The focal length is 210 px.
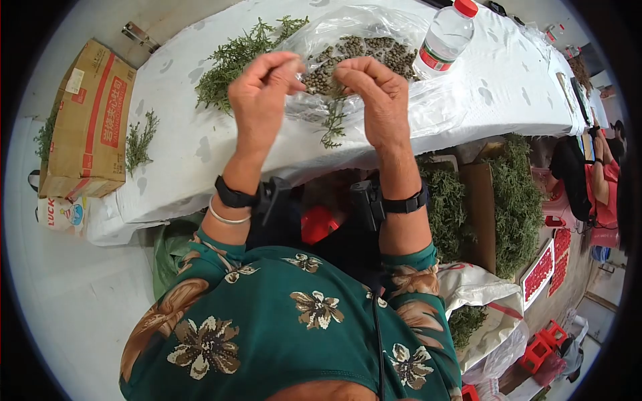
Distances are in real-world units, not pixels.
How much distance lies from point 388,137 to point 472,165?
69.6cm

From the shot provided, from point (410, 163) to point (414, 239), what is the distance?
0.124 m

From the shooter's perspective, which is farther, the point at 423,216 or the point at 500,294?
the point at 500,294

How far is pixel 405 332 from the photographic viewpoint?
0.669 ft

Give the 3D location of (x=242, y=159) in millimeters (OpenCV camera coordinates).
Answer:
(-85, -51, 212)

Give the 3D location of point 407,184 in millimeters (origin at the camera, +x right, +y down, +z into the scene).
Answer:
(106, -24, 233)

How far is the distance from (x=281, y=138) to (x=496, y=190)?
707 millimetres

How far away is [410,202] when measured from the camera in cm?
24.9

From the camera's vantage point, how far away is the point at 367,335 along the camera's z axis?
0.645 feet

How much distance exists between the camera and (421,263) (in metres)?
0.291

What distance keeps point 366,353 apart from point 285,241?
1.375ft

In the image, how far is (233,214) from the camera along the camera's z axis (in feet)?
0.867

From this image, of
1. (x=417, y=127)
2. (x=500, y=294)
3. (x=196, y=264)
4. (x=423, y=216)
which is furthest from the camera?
(x=500, y=294)

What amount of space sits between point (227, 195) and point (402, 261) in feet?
0.905

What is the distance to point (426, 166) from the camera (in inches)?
26.37

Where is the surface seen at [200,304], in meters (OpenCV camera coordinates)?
(-0.121, 0.101, 0.164)

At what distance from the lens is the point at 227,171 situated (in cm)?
22.9

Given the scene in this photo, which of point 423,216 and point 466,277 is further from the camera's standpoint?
point 466,277

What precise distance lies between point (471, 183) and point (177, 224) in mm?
1276

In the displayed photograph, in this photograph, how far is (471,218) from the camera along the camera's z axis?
0.727m

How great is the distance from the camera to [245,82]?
0.552ft

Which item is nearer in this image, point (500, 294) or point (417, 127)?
point (417, 127)

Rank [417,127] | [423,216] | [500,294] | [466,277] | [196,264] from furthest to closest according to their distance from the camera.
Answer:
[466,277] > [500,294] > [417,127] > [423,216] > [196,264]
